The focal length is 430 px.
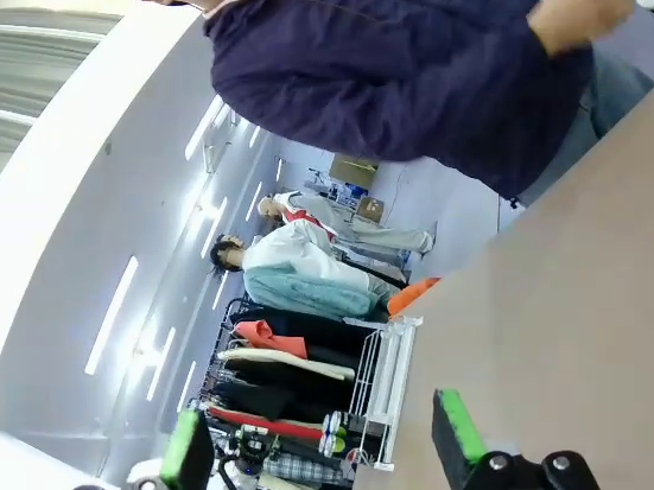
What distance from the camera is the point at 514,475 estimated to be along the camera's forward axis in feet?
0.318

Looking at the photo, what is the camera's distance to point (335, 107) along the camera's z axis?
0.583 metres

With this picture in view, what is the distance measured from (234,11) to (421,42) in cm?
28.5

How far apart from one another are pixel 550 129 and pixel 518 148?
6.5 cm

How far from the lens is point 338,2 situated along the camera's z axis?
55.9 cm

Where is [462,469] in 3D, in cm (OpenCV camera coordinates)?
(3.9, 6.5, 11.0)

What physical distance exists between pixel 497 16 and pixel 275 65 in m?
0.334

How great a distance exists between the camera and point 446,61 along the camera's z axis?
1.771 feet

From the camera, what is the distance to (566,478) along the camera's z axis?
87 millimetres

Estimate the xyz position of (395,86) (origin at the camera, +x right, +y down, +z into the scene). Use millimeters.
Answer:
(94, -218, 563)

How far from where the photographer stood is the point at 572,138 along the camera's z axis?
0.638 metres

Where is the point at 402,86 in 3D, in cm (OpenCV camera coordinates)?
(10.3, -21.6, 55.6)

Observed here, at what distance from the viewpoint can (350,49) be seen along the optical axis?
56.2 cm

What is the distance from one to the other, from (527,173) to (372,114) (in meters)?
0.309

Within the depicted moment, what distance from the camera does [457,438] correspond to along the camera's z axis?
119 mm

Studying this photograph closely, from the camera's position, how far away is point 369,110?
57.1cm

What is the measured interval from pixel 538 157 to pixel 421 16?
1.000ft
